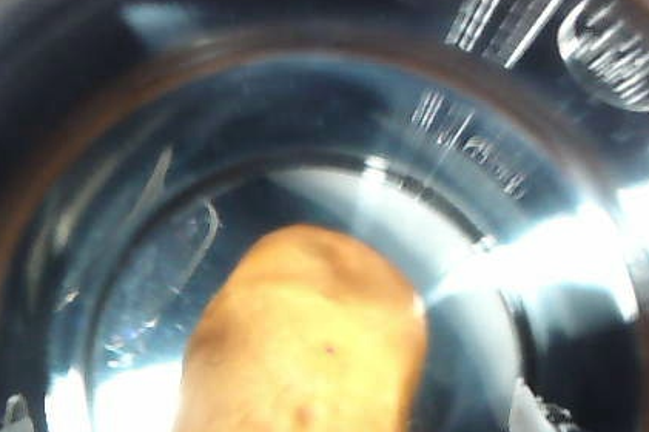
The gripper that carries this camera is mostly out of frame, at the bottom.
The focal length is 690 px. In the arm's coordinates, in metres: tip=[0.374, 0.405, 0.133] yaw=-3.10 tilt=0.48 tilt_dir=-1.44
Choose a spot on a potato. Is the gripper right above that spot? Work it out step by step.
Potato: pixel (287, 417)
Spot straight below the gripper: (279, 412)
Gap right in the image ≈ 0.002 m
Gap up in the image ≈ 0.000 m
Image right, in the arm's axes = (cos(yaw), sin(yaw)) = (cos(-3.10), sin(-3.10)) = (-0.999, -0.042)
Image up, in the arm's axes = (-sin(yaw), cos(yaw)) = (0.042, -0.999)
Move = gap right · image right + gap up · image up = 0.002 · (-0.999, -0.042) + 0.000 · (0.042, -0.999) = (-0.002, 0.000) m
New position = tip + move = (0.374, 0.405) + (-0.002, 0.000) = (0.372, 0.405) m
Distance to move = √((-0.002)² + 0.000²) = 0.002 m
Lined up (within 0.02 m)? 0.002 < 0.02, so yes
